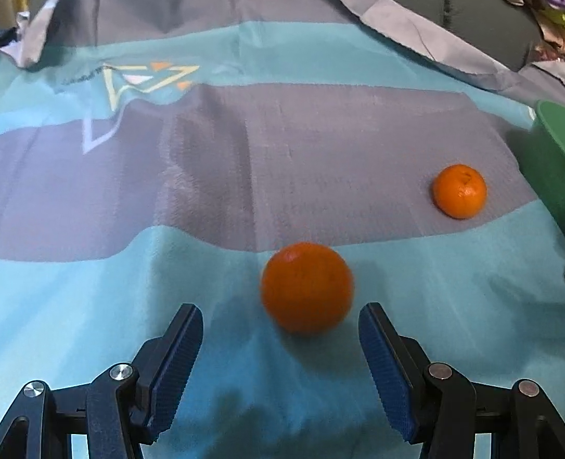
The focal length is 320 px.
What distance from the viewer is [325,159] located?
0.246 metres

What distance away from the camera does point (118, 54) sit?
1.257ft

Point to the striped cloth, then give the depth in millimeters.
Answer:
(26, 286), 155 millimeters

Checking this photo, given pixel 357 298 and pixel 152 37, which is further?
pixel 152 37

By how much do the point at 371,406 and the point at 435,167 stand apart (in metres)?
0.203

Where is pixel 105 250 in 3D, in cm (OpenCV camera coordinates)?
(-11.2, 1.3, 18.0)

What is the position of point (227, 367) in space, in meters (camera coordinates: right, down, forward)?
(-0.025, 0.063, 0.134)

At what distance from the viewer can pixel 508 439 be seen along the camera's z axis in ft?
0.165

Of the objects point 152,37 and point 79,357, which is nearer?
point 79,357

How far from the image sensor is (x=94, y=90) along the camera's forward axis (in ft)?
0.971

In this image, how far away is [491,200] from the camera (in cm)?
22.3

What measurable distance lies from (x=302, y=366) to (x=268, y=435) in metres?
0.041

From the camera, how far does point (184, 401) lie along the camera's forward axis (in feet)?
0.372

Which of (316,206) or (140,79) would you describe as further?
(140,79)

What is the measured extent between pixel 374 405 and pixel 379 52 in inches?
18.78

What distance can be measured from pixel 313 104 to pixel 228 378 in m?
0.233

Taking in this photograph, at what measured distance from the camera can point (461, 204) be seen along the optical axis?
204mm

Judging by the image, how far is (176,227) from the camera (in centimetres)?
16.6
